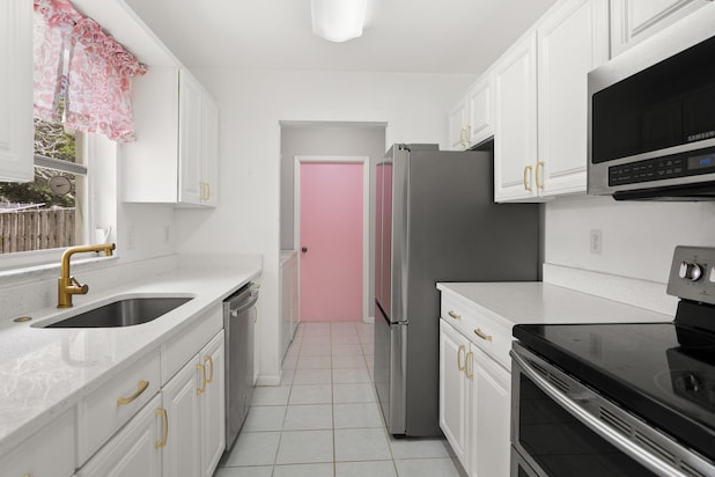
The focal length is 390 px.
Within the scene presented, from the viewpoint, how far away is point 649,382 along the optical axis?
0.77 meters

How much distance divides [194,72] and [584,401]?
3189mm

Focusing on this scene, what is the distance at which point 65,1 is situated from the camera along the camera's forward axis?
1571 millimetres

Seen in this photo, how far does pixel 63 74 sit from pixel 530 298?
2.25 meters

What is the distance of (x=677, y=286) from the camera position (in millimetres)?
1231

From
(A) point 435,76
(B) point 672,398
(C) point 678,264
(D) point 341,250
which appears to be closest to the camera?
(B) point 672,398

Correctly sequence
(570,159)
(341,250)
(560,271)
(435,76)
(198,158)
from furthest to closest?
1. (341,250)
2. (435,76)
3. (198,158)
4. (560,271)
5. (570,159)

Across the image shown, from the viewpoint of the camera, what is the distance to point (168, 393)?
1.30 meters

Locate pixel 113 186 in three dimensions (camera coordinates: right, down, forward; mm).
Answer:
(-1364, -288, 2163)

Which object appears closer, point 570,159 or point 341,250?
point 570,159

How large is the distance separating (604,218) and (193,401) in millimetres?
1910

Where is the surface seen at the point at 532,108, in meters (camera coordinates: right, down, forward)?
(0.78, -0.58, 1.71)

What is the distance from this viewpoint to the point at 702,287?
1.15m

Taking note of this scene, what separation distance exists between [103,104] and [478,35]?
216 centimetres

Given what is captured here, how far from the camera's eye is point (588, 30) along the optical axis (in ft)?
4.45

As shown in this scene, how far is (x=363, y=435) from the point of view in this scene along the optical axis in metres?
2.25

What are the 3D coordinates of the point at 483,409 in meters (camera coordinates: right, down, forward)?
(0.51, 0.70, 1.58)

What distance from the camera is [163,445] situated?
1.26m

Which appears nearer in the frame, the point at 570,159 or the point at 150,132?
the point at 570,159

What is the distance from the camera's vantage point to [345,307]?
193 inches

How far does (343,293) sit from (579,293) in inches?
132

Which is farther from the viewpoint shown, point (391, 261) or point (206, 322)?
point (391, 261)

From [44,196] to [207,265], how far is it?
1283 millimetres
